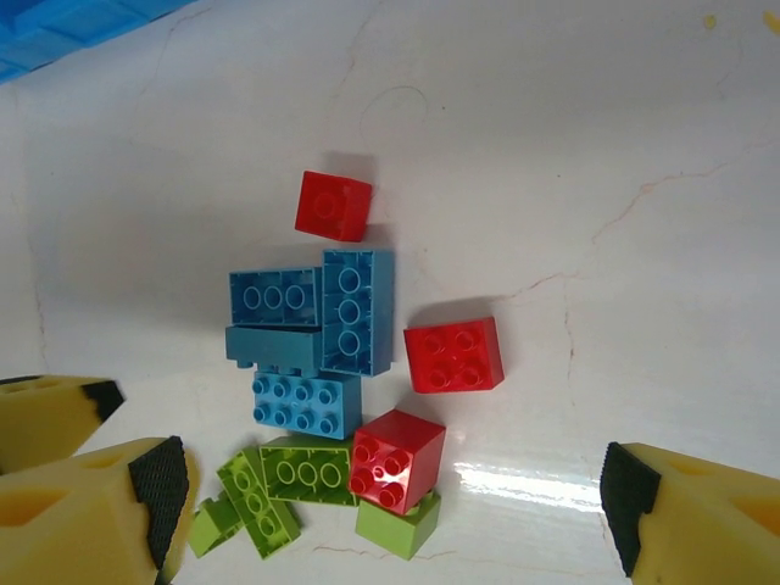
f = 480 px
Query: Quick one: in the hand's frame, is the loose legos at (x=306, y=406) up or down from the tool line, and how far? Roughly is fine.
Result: 103 millimeters down
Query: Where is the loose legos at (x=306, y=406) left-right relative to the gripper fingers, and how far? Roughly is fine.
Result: 48 millimeters to the left
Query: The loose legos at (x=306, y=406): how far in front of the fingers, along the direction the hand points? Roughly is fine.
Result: about 139 millimeters
